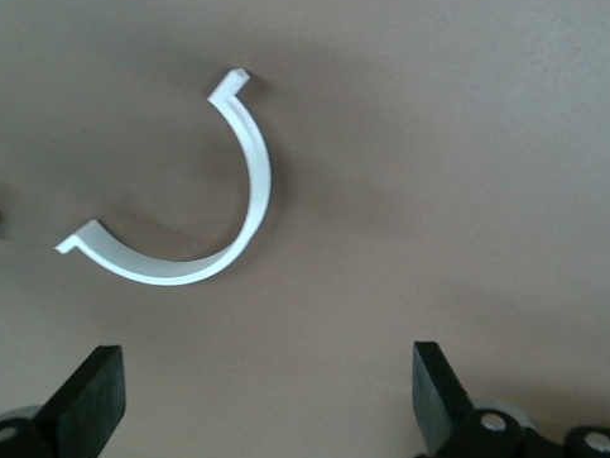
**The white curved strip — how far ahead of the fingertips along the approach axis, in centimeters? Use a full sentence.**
Along where the gripper points, the separation between its tips and the white curved strip is 19.8 cm.

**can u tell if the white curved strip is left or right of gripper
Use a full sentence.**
Aligning the TCP with the white curved strip requires a shift to the left.

